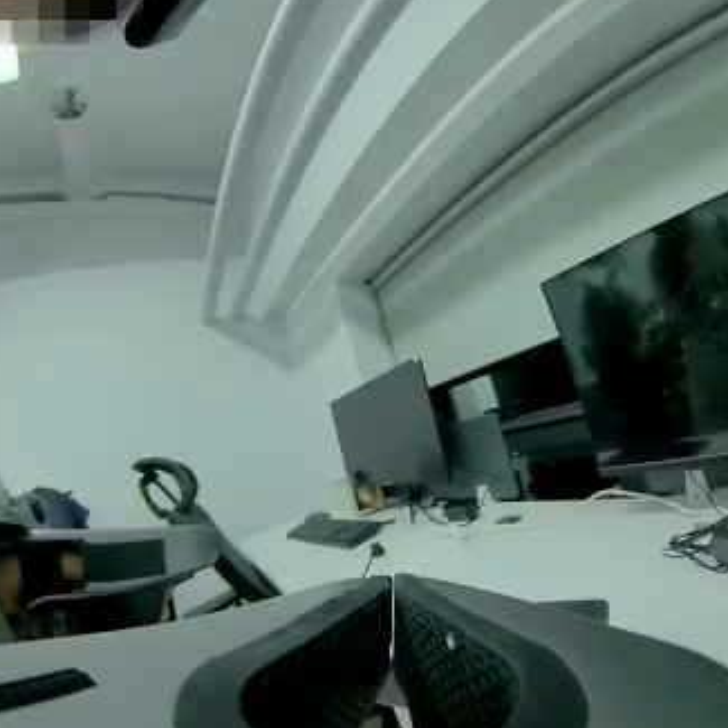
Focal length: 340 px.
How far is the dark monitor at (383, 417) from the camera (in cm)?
109.3
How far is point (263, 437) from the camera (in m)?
1.894
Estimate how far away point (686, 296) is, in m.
0.366
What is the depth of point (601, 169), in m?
0.696
